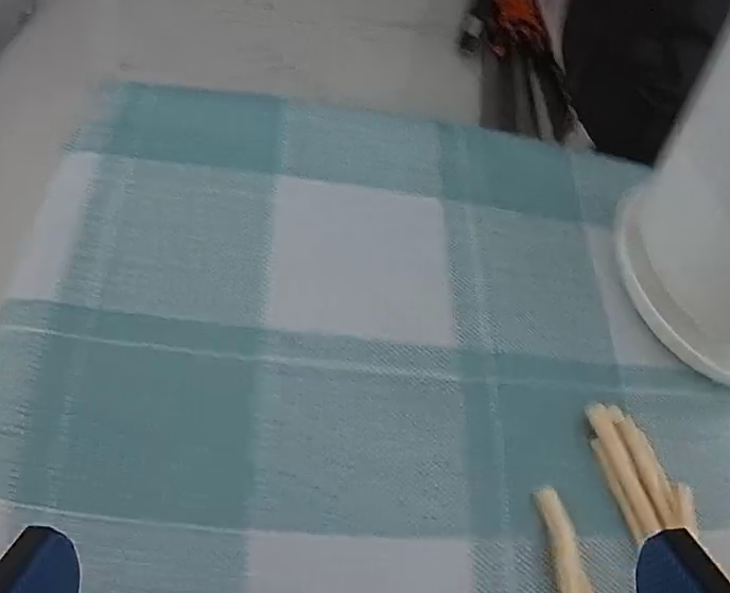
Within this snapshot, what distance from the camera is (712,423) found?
0.848 ft

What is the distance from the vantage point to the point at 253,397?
8.74 inches

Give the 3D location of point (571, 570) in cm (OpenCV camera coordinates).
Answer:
(7.2, 9.4, 20.4)

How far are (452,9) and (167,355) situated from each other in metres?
1.174

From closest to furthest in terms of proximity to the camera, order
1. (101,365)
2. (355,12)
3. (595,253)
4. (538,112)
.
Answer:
(101,365), (595,253), (538,112), (355,12)

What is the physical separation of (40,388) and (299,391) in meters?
0.092

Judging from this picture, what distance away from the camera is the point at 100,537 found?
0.597ft

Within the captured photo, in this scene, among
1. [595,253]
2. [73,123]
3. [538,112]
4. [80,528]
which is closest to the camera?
[80,528]

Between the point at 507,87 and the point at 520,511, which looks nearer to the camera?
the point at 520,511

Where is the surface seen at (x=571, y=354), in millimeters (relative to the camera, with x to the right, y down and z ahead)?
(86, 23, 263)

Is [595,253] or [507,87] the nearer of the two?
[595,253]

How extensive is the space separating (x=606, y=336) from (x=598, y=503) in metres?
0.078

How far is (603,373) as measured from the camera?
261 mm

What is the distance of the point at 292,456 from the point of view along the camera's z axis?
0.698 ft

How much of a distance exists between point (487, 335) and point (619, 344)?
0.209ft

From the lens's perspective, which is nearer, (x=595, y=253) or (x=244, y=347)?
(x=244, y=347)

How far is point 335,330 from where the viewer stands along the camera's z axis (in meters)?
0.245

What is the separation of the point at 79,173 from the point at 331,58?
2.797 ft

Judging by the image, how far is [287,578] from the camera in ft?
0.620

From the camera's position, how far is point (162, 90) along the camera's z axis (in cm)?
29.8

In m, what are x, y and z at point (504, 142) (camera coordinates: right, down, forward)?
(0.073, -0.081, 0.331)

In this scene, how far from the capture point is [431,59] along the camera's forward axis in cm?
108.8

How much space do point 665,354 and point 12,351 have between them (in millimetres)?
270
